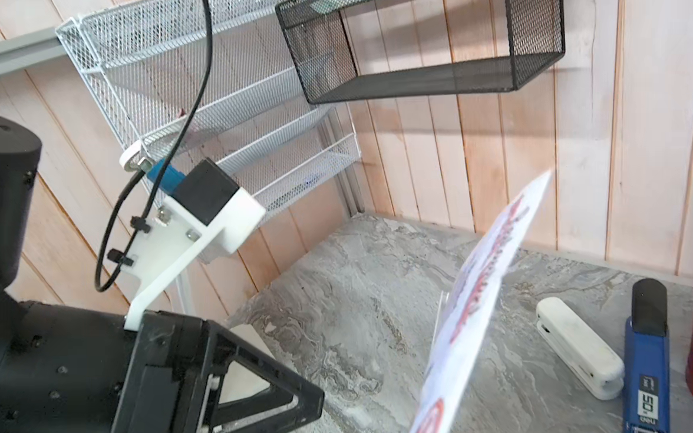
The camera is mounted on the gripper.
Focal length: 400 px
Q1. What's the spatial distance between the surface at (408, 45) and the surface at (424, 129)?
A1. 12.7 cm

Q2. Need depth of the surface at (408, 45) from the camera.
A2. 61.7 cm

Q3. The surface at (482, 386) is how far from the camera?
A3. 41.2 cm

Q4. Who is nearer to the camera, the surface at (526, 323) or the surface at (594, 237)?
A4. The surface at (526, 323)

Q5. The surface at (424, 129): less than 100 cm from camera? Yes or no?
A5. Yes

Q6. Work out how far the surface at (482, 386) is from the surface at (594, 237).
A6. 27.1 cm

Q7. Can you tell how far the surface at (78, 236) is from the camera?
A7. 57.2 cm

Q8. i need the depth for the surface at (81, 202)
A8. 56.9 cm

